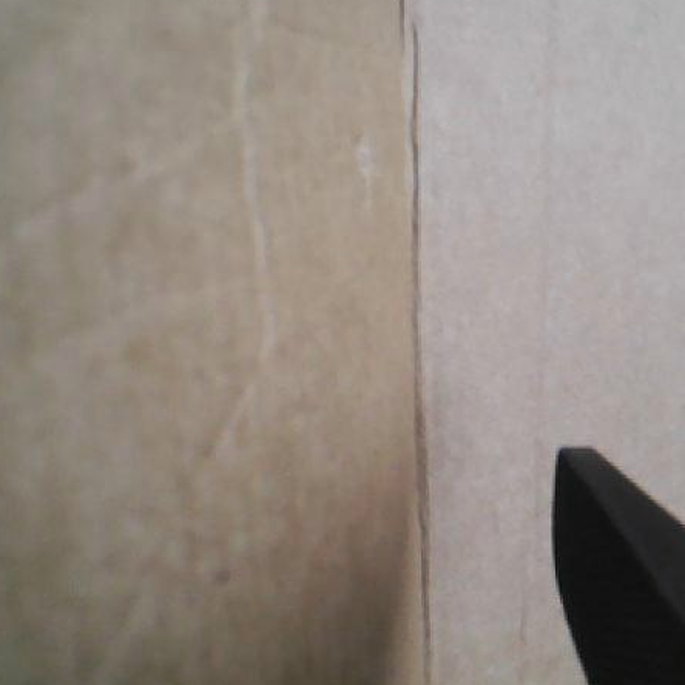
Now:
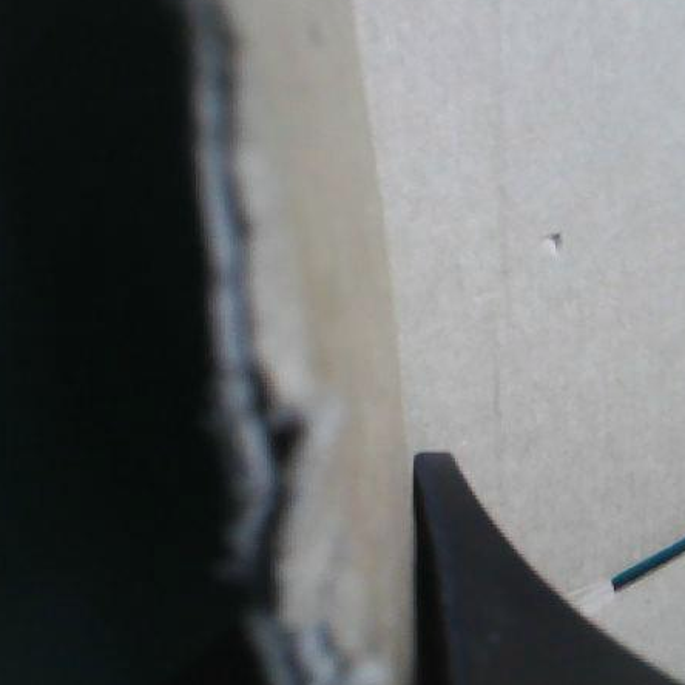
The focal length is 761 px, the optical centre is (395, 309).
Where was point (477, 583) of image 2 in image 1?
on the gripper
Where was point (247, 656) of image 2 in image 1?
on the gripper
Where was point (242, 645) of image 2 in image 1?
on the gripper
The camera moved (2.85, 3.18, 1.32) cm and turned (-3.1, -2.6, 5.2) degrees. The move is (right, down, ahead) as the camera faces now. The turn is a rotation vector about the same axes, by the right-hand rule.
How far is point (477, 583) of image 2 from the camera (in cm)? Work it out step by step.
Same point in image 1: it moves with the camera, so can't triangulate
Estimated depth: about 8.0 cm
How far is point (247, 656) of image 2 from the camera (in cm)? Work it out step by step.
Same point in image 1: it moves with the camera, so can't triangulate
Estimated depth: about 6.8 cm
